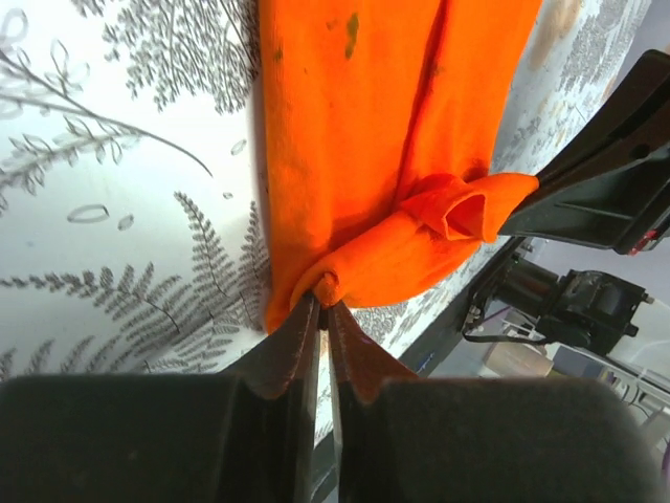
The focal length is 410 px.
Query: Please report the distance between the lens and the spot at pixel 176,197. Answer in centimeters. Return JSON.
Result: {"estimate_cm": 11.0}
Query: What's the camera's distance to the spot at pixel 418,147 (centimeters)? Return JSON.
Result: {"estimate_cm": 17.8}
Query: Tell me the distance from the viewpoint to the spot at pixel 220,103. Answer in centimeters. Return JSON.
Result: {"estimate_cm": 10.7}
